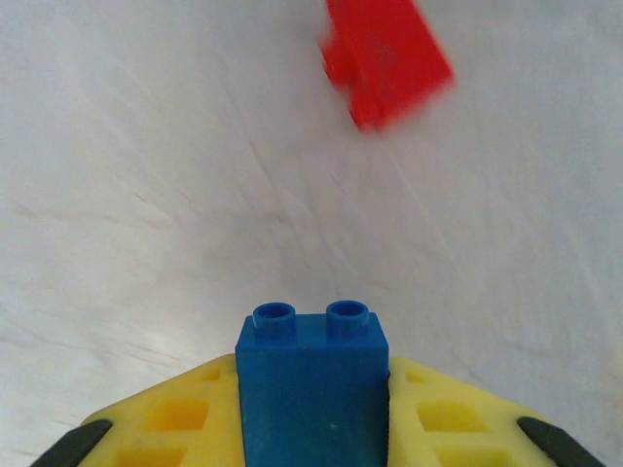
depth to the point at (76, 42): 5.2 in
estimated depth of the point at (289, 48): 5.0 in
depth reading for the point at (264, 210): 5.3 in
